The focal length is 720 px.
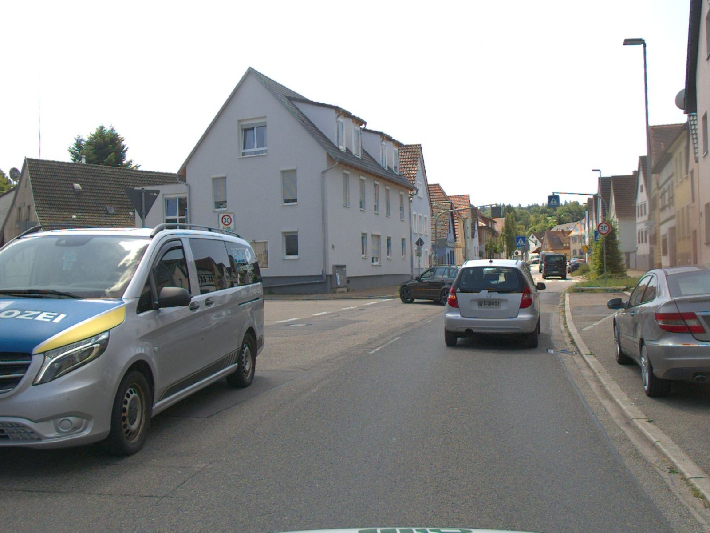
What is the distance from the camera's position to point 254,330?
363 inches

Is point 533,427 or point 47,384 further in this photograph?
point 533,427

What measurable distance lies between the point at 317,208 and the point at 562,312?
16.4 metres

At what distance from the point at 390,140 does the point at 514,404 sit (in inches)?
1567

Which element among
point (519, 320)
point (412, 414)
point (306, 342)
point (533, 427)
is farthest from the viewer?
point (306, 342)

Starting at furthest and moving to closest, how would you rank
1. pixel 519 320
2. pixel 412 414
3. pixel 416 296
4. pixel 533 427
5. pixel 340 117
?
pixel 340 117 > pixel 416 296 > pixel 519 320 > pixel 412 414 > pixel 533 427

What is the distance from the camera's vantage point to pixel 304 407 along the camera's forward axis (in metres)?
7.75

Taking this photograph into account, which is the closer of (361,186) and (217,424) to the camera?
(217,424)

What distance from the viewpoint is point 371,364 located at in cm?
1113

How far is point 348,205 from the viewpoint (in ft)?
127

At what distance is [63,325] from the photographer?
593cm

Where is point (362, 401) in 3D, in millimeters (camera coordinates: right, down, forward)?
(83, 1451, 8095)

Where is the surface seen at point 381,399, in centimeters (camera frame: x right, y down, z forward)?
(31, 145, 825)

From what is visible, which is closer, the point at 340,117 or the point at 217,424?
the point at 217,424

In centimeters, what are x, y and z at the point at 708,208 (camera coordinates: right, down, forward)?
(1195, -186, 2390)

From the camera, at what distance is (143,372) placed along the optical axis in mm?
6019

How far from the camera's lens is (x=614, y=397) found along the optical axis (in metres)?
8.37

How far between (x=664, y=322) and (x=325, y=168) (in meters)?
29.2

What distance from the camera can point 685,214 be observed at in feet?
121

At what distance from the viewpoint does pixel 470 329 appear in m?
13.0

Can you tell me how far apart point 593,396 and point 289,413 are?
11.8ft

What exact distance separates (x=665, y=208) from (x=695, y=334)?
42565 mm

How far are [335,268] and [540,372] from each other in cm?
2620
